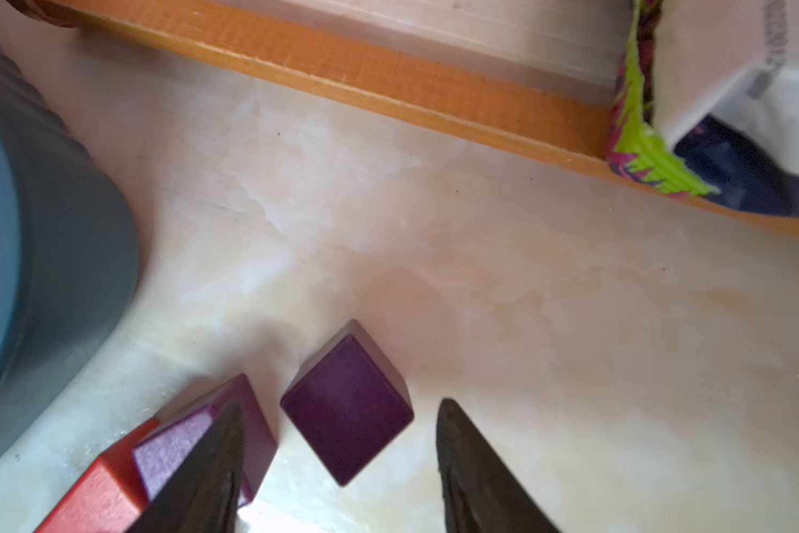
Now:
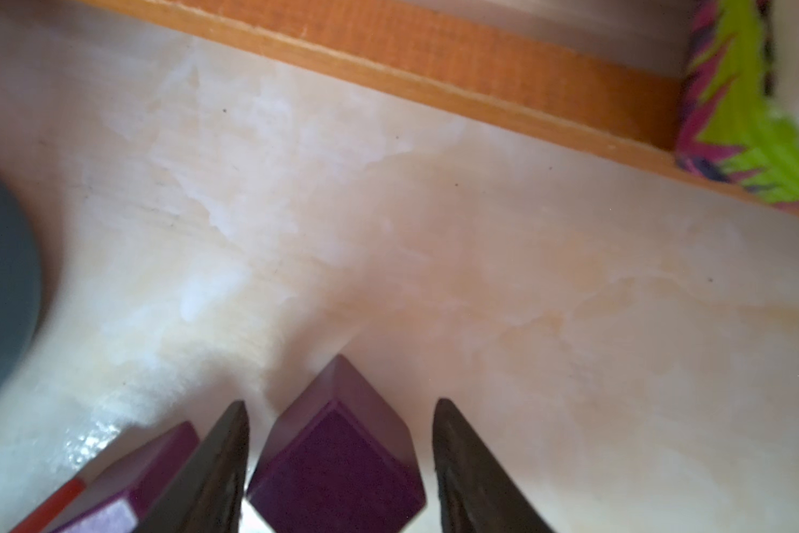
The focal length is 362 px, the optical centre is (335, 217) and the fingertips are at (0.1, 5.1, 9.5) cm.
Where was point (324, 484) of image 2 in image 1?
[339, 396]
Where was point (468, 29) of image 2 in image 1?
[462, 75]
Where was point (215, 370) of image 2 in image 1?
[266, 334]
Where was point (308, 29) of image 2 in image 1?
[346, 76]
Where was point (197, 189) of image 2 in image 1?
[256, 192]
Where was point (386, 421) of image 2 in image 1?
[388, 366]
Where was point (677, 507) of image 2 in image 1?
[642, 456]
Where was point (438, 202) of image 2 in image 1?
[442, 204]
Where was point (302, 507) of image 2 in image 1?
[321, 413]
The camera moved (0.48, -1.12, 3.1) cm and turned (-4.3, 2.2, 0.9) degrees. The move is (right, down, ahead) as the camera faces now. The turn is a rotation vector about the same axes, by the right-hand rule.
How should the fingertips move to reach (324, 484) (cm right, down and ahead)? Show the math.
Same point in image 1: (339, 396)
Lens distortion: small
With the camera's turn undone = (339, 396) rotated by (4.3, -2.2, -0.9) degrees = (328, 363)
Disparity in y = 363 - 484 = -121 px
Pixels from centre = 363 - 217 = 146 px
Depth = (focal length · move down - pixels from centre · move ahead) / disparity = (362 · (-1.12) - 146 · 3.1) / (-121) = (-405.44 - 452.6) / (-121) = -858.04 / (-121) = 7.1 cm
Right of the camera ≈ -0.2 cm
Down from the camera ≈ 4.9 cm
From the fingertips = (right, down, depth) - fingertips = (-0.2, 4.9, 7.1) - (0.1, 5.1, 9.5) = (-0.3, -0.2, -2.4) cm
If I closed now, would that point be between the fingertips? maybe
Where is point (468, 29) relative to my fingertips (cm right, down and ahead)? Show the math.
Same point in image 1: (462, 75)
Lens distortion: small
With the camera's turn undone = (462, 75) rotated by (4.3, -2.2, -0.9) degrees = (448, 43)
Disparity in x = 448 - 468 = -20 px
Pixels from centre = 448 - 335 = 113 px
Depth = (focal length · move right - pixels from centre · move ahead) / disparity = (362 · 0.48 - 113 · 3.1) / (-20) = (173.76 - 350.3) / (-20) = -176.54 / (-20) = 8.8 cm
Right of the camera ≈ 3.2 cm
Down from the camera ≈ -4.2 cm
From the fingertips = (right, down, depth) - fingertips = (3.2, -4.2, 8.8) - (0.1, 5.1, 9.5) = (3.1, -9.3, -0.7) cm
If I closed now, would that point be between the fingertips? no
